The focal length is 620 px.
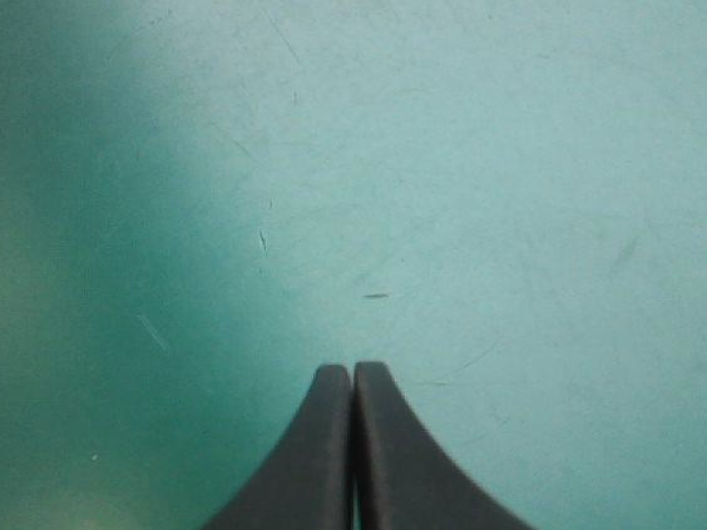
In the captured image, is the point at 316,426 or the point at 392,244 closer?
the point at 316,426

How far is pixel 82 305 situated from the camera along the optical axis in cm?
22.6

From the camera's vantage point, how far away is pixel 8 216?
23.7 centimetres

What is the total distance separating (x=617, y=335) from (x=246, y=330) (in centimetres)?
13.4

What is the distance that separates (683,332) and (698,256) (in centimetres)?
3.2

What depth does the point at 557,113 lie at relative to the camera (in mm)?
258

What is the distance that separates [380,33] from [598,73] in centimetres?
9.4

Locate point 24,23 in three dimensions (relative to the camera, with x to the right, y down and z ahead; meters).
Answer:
(-0.142, -0.105, 0.267)

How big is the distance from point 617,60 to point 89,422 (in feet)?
0.830

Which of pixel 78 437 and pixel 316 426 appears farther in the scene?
pixel 78 437

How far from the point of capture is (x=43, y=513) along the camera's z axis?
204mm

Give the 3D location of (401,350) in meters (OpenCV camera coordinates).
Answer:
(0.017, 0.031, 0.224)

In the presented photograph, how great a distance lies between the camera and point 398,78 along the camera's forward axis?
0.858ft

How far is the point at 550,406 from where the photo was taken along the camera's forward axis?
0.718 feet

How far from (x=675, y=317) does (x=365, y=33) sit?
16.9cm

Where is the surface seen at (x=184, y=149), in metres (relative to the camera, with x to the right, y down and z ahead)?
(-0.068, -0.047, 0.248)

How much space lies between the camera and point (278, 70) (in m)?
0.261

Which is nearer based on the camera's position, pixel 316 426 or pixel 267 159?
pixel 316 426

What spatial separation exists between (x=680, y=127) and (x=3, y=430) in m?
0.280

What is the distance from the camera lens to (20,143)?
0.813 ft

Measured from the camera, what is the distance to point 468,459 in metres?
0.213
